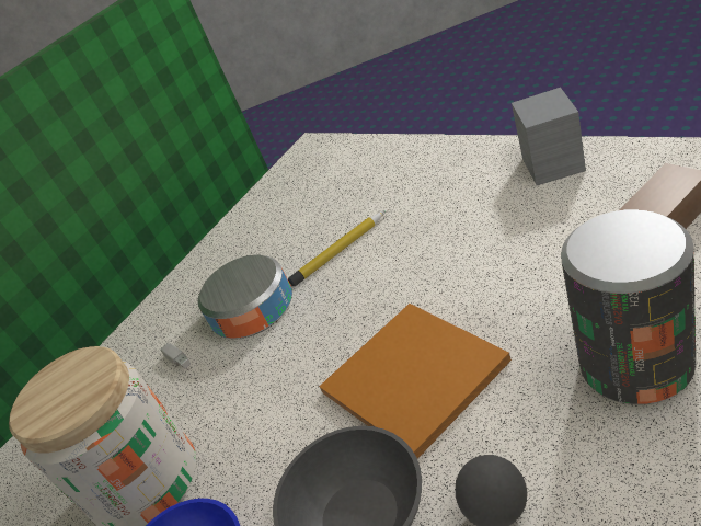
how far is it the ball located at (491, 491) to the spot at (35, 460)
Reply in plain English.
=> Measured in 3D, the distance from the ball located at (491, 491) to the spot at (35, 460) is 11.5 in.
The spot at (126, 324) and the can located at (632, 305): distance? Reply in plain English.
=> distance from the spot at (126, 324) to the can located at (632, 305) is roughly 19.9 in
For this image, determine the depth of the ball located at (491, 491). Reply in plain English.
=> Seen from the camera, the ball located at (491, 491) lies at a depth of 15.5 in.
Do you think the spot at (692, 192) or the marker located at (334, 249) is closer to the camera? Reply in plain English.
=> In the depth comparison of the spot at (692, 192) and the marker located at (334, 249), the closer one is the spot at (692, 192).
Guess how far the plug located at (175, 355) is from the lens. Reply in plain English.
=> The plug located at (175, 355) appears at a camera distance of 24.6 in.
how far away is the can located at (632, 305) from the camera in this shot
Reply in plain English.
=> Looking through the camera, the can located at (632, 305) is about 15.4 in away.
Estimate the distance from the camera to the spot at (622, 347). Reply in plain English.
=> From the lens, the spot at (622, 347) is about 16.4 in away.
Find the distance between the spot at (126, 324) and the camera. Reply in plain English.
=> The spot at (126, 324) has a depth from the camera of 27.8 in.
